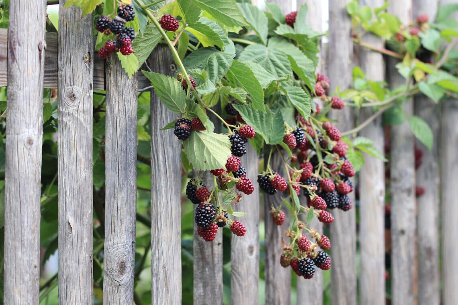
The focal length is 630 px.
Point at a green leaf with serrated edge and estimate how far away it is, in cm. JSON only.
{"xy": [296, 60], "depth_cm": 80.1}
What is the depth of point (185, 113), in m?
0.671
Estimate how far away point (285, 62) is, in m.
0.773
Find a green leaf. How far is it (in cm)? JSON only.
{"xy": [246, 82], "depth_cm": 68.3}
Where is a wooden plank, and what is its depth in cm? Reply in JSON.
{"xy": [120, 184], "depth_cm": 70.1}
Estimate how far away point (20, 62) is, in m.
0.634
